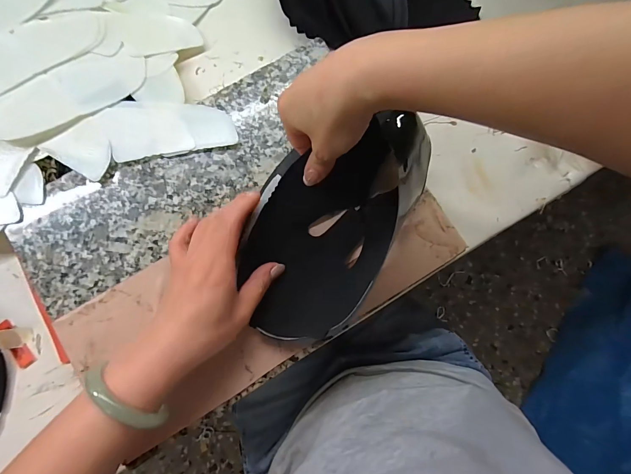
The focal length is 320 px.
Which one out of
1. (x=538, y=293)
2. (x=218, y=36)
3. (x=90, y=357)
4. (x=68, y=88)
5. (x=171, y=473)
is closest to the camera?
(x=90, y=357)

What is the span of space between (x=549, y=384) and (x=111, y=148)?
1.336 metres

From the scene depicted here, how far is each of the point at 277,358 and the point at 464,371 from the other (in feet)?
0.816

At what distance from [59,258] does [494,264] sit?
3.773ft

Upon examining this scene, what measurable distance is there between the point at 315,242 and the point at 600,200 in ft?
3.902

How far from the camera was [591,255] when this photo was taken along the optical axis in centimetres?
106.7

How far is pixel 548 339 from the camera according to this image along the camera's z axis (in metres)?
1.049

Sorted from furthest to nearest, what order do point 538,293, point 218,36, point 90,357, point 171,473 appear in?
1. point 538,293
2. point 171,473
3. point 218,36
4. point 90,357

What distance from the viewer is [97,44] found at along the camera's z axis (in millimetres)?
339

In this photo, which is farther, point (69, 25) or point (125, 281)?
point (69, 25)

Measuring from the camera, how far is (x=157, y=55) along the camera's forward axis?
1.145 ft

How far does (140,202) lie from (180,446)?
96.6 cm

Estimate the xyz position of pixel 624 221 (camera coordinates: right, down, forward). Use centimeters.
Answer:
(100.8, -4.9, 102.7)

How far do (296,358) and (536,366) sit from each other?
3.627 ft

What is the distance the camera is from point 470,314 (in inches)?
40.99

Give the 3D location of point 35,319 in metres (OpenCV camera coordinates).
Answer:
(-0.288, 0.084, 0.324)

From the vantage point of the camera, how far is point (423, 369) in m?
0.378

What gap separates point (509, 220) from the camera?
347 mm

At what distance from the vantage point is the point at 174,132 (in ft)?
1.065

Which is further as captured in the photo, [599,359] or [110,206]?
[599,359]

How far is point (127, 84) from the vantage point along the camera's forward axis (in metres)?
0.333

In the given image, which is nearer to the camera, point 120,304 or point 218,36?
point 120,304

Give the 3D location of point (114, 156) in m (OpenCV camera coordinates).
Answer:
(-0.202, -0.081, 0.317)
